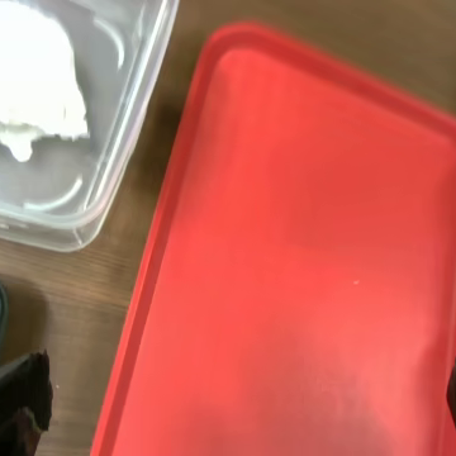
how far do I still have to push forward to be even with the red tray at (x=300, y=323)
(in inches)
7.2 in.

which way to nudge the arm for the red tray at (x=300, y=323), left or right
Right.

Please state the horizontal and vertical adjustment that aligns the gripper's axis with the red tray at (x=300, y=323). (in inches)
1.5 in right, then 5.3 in down.

